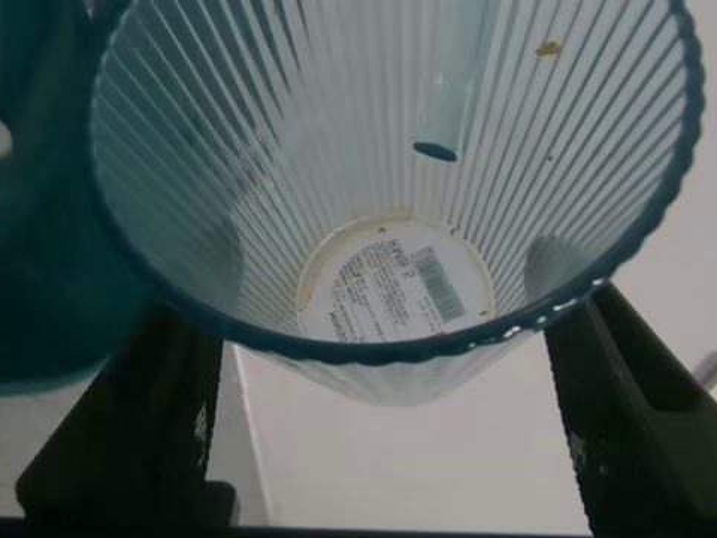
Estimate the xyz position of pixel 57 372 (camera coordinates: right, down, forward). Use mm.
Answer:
(-108, 37, 168)

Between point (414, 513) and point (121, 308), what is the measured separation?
544 millimetres

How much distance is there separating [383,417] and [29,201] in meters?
0.389

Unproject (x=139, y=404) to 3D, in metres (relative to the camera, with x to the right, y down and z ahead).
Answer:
(-0.036, 0.022, 0.077)

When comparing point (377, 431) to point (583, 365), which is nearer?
point (583, 365)

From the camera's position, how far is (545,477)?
48.4cm

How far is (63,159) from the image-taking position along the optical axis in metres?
0.220

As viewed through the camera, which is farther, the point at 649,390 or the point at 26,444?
the point at 26,444

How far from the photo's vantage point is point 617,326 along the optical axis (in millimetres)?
93

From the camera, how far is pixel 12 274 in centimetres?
20.1

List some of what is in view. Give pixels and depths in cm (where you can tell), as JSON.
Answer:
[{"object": "tub", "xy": [17, 299], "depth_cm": 19.3}, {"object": "cup", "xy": [390, 195]}]

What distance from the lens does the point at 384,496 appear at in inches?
24.52

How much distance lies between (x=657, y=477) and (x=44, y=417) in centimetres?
29.8

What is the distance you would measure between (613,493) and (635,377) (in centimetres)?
2.1

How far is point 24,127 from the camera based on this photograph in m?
0.205

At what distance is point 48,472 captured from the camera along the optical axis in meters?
0.066

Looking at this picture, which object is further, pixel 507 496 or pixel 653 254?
pixel 507 496

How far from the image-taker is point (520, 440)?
0.457 meters
